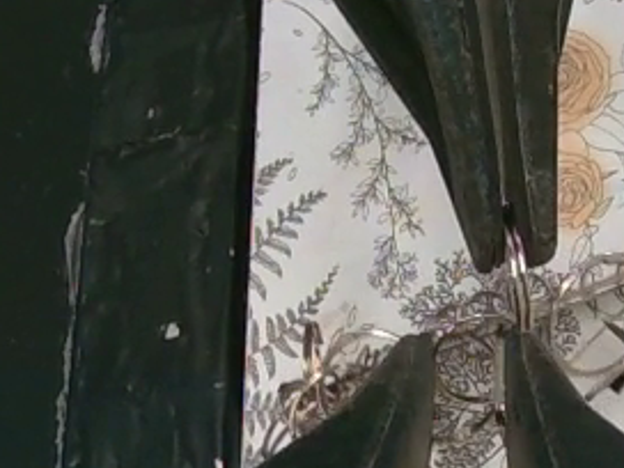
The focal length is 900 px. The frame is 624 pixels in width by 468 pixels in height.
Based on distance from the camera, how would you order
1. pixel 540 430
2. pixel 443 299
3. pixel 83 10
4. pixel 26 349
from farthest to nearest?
pixel 83 10 > pixel 26 349 > pixel 443 299 > pixel 540 430

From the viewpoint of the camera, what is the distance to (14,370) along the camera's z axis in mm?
359

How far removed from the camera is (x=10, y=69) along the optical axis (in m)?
0.404

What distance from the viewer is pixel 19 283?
0.370m

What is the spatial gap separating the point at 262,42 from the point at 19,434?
171mm

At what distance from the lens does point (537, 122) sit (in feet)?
0.449

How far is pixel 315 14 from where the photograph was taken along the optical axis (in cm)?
35.3

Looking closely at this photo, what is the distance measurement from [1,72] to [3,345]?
11.8 centimetres

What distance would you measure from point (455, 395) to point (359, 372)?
0.035 metres

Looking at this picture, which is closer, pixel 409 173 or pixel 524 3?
pixel 524 3

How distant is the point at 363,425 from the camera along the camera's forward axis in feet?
0.336

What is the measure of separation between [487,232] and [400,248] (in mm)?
168

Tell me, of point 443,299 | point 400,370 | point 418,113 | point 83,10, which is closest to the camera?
point 400,370

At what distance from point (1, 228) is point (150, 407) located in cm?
10.1

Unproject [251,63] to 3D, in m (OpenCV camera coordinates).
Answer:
(-0.022, -0.067, 0.362)

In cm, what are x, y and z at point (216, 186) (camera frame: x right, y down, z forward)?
(-3.4, -1.8, 35.1)

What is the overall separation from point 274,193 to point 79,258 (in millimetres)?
82

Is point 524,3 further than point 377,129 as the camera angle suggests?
No

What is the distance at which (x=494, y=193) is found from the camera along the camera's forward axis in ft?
0.468

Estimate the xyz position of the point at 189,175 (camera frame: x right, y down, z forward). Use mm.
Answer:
(-45, -22, 357)

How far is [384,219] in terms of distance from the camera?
1.043 ft

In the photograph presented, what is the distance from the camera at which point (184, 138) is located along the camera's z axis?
0.362m

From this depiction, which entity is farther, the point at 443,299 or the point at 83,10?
the point at 83,10
